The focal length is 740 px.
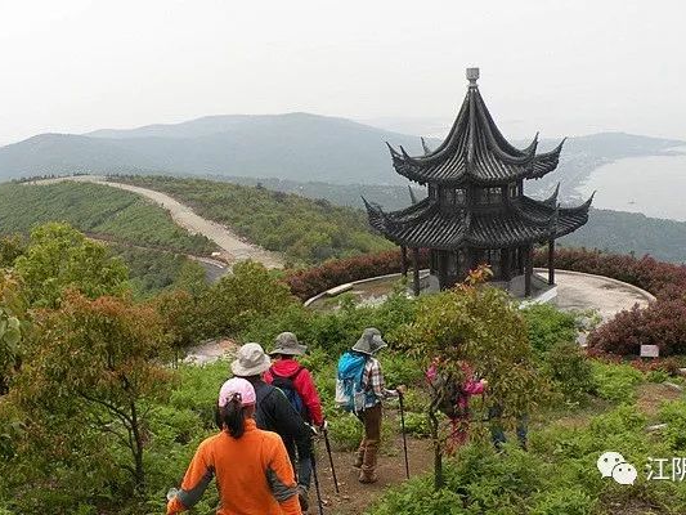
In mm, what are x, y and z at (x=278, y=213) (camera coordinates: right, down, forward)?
(-5796, -3995, 66028)

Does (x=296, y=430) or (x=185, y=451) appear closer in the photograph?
(x=296, y=430)

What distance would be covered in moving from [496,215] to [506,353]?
1578cm

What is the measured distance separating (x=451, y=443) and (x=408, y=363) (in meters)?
6.86

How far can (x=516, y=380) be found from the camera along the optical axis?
734cm

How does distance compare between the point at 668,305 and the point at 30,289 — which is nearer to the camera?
the point at 30,289

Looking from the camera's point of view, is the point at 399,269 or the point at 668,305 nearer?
the point at 668,305

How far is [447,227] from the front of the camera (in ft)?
73.9

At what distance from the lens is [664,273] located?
976 inches

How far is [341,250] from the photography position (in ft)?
180

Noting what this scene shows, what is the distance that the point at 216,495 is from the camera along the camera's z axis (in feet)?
27.2

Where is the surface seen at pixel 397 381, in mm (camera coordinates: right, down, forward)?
(1001, 2307, 13714)

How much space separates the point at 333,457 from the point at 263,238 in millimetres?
46830

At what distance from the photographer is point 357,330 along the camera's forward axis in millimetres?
16755

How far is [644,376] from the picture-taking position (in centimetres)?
1461

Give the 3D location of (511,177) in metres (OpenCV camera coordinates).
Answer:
(4.96, -2.37, 21.85)

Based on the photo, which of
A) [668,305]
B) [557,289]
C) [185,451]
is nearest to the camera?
[185,451]

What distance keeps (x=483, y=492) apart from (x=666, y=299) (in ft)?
53.1

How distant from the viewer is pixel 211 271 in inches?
1816

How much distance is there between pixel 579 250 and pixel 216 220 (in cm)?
4244

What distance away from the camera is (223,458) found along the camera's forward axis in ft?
15.7

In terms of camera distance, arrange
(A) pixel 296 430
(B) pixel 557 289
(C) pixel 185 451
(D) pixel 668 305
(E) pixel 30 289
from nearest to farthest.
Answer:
(A) pixel 296 430 → (C) pixel 185 451 → (E) pixel 30 289 → (D) pixel 668 305 → (B) pixel 557 289

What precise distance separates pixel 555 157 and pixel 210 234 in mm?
38625
